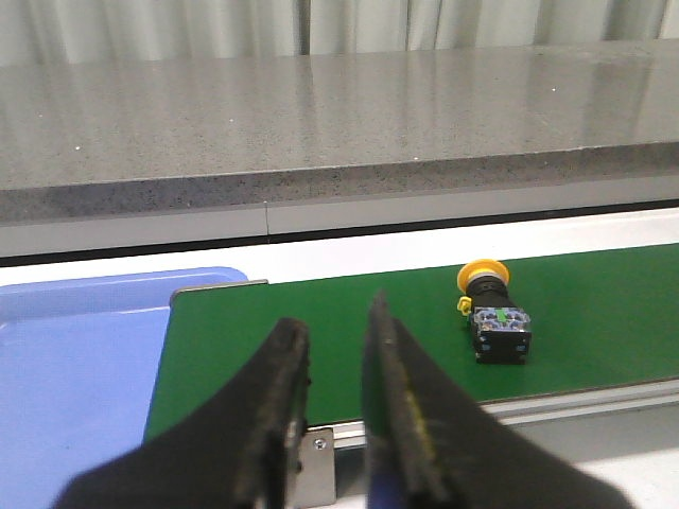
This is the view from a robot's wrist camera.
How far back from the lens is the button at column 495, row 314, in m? Around 0.351 m.
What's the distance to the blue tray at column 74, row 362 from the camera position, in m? Around 0.452 m.
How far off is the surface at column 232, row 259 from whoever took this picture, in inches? Around 23.5 in.
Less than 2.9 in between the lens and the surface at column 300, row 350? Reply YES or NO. NO.
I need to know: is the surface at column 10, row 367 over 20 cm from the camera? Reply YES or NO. YES.
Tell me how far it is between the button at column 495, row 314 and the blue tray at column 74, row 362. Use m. Around 0.353 m.
